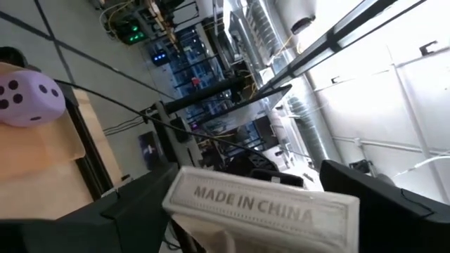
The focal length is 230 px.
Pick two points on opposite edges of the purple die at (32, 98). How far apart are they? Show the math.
Actual size ≈ 10.2 cm
Endpoints: (32, 71), (32, 126)
Size in pixels = 126 - 71 = 55 px
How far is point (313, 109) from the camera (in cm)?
416.2
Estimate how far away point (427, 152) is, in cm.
248.4
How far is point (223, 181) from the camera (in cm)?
8.1
